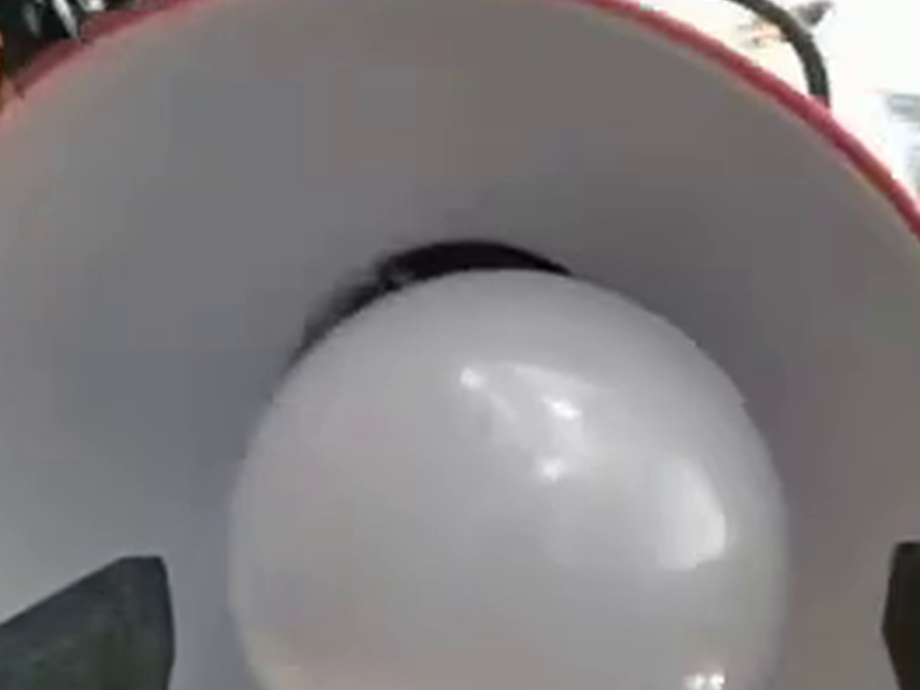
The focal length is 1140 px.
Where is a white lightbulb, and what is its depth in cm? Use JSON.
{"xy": [512, 534], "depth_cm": 10.7}
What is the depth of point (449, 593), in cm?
10.7
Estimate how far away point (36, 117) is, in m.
0.108
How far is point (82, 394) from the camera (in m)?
0.131
